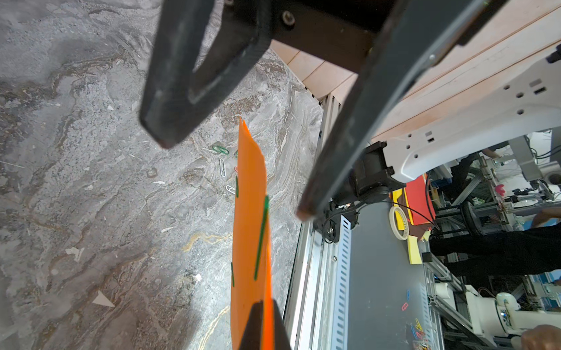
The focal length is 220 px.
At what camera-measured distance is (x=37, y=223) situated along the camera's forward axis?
177mm

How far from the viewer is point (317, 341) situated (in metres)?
0.34

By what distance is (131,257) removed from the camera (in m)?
0.22

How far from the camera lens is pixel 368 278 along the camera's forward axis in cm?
48.7

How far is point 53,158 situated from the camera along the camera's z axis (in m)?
0.20

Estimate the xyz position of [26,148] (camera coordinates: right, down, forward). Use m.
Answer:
(-0.232, -0.023, 0.188)

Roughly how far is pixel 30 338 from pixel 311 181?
0.25 meters

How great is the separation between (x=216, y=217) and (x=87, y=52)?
240 millimetres

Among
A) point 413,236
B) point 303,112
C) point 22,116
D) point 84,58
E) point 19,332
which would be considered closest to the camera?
point 19,332

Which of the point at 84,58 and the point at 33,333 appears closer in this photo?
the point at 33,333

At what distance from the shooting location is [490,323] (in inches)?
29.61

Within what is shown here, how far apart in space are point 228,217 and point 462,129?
0.34m

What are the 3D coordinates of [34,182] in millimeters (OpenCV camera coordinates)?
(-221, 6, 184)

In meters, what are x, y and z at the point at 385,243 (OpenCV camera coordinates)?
(0.265, 0.164, 0.588)

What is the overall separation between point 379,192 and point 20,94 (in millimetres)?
473

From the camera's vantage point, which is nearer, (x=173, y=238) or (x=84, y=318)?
(x=84, y=318)

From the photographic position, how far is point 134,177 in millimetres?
241

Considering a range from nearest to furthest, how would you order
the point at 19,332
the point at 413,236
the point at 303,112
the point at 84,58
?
1. the point at 19,332
2. the point at 84,58
3. the point at 303,112
4. the point at 413,236

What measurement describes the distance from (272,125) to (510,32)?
20.14 inches

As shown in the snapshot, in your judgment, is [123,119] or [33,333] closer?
[33,333]

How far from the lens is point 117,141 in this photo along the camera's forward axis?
0.24 m

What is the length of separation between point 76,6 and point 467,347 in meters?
1.14

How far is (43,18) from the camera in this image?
232 mm
